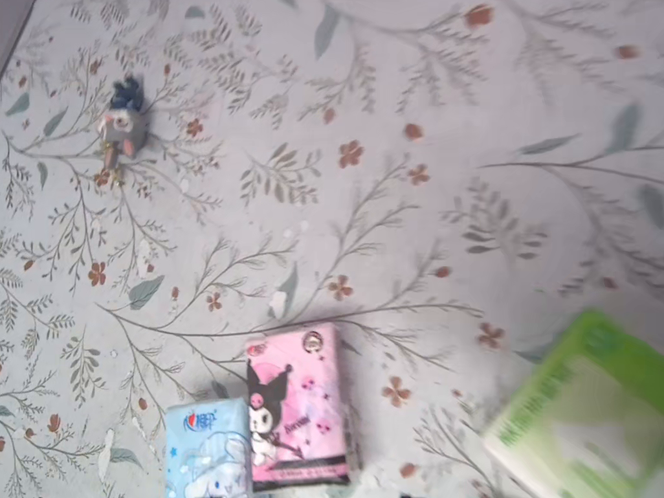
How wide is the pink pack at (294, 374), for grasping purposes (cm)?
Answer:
5.0 cm
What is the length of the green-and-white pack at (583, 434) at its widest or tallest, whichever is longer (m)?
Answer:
0.071 m
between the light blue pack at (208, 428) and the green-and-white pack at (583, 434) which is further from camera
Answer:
the light blue pack
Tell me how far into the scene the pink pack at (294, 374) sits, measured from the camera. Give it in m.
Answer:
0.223 m
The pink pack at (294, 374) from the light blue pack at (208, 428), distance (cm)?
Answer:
5.8 cm
